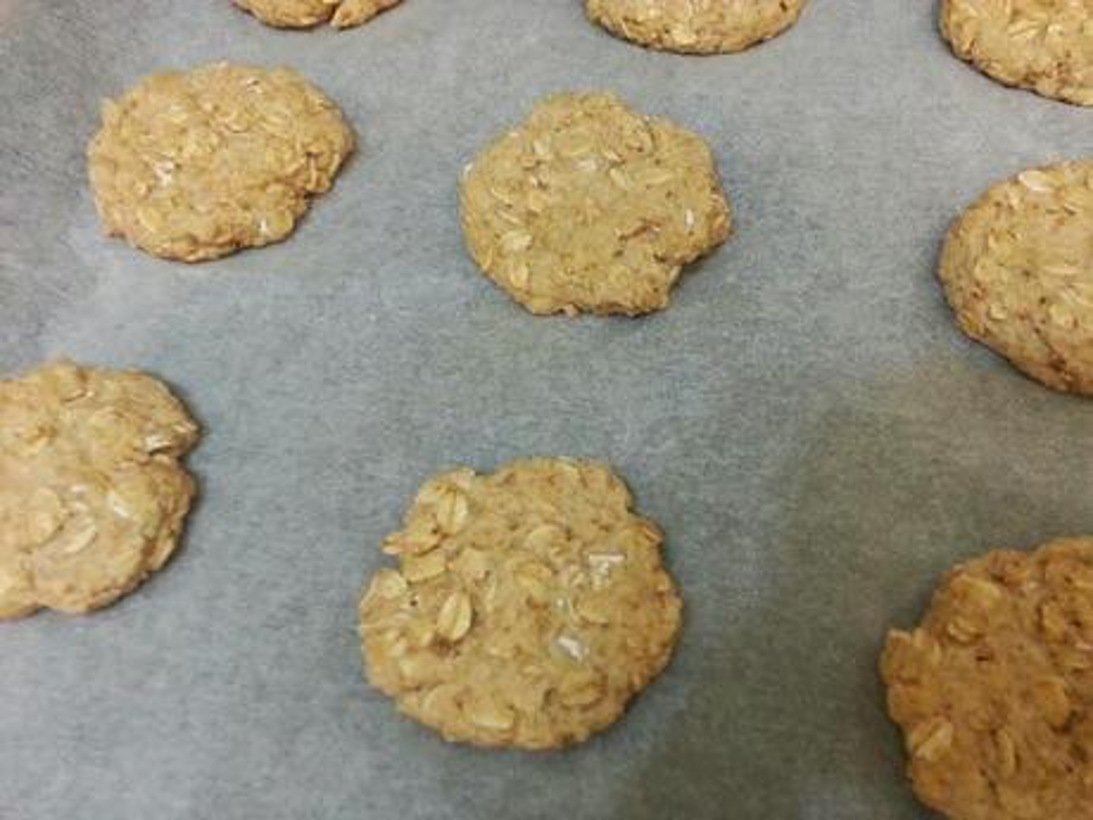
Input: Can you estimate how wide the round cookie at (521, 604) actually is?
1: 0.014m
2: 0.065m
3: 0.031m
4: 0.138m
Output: 2
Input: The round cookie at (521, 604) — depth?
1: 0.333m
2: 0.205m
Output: 1
